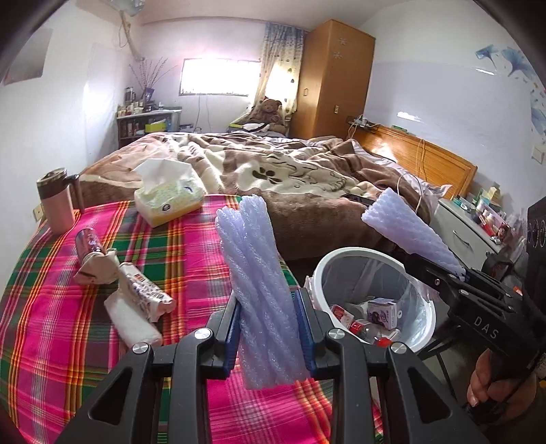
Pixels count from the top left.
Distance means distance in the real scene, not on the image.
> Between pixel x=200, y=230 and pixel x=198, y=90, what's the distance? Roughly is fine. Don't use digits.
Two thousand five hundred eighty-eight millimetres
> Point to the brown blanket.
x=300, y=177
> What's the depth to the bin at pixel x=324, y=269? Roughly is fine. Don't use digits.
Three hundred forty-seven millimetres
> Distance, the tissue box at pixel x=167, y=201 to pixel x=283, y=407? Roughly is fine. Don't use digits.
Three hundred eighty millimetres
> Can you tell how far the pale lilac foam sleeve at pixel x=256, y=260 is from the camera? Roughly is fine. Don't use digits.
One hundred thirteen millimetres
